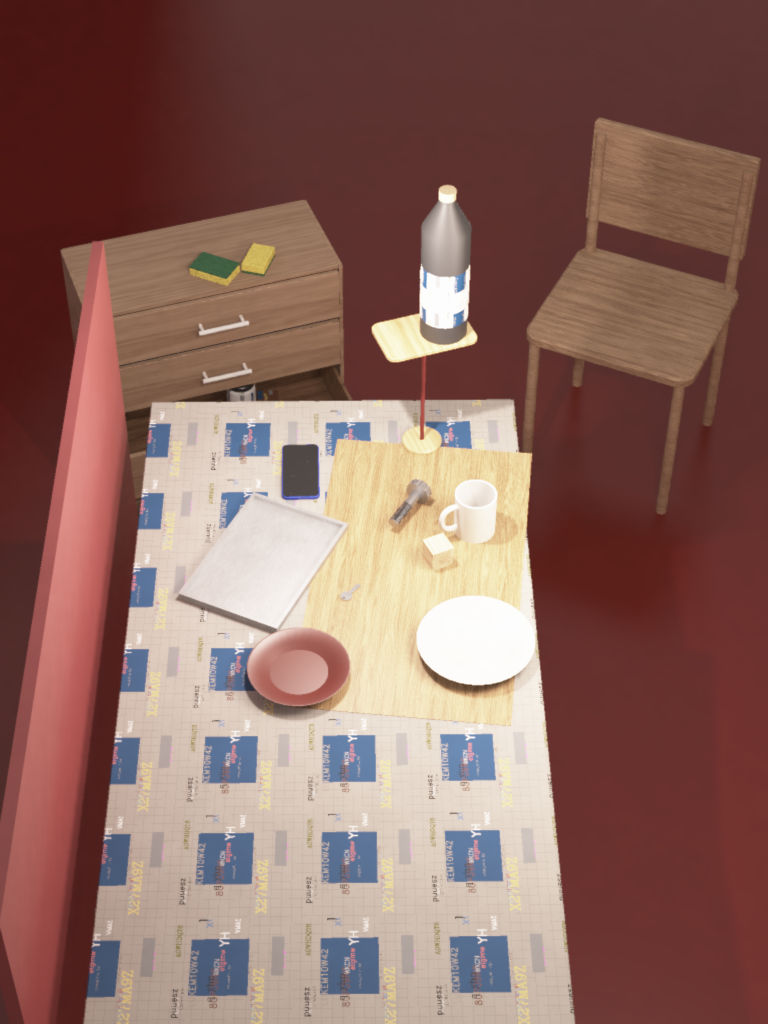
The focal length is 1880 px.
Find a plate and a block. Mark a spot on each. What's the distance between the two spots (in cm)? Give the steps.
Plate: pixel (298, 666), depth ≈ 324.8 cm
Block: pixel (437, 552), depth ≈ 339.2 cm
Difference across the image ≈ 31.2 cm
Depth difference = 339.2 - 324.8 = 14.4 cm
Straight-line distance = √(difference across the image² + depth difference²) = √(31.2² + 14.4²) = 34.4 cm
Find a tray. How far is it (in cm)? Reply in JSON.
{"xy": [264, 562], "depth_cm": 342.7}
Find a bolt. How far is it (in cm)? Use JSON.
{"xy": [415, 496], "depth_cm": 351.0}
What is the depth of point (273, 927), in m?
2.879
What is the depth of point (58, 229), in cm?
575.4
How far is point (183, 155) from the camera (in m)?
6.042
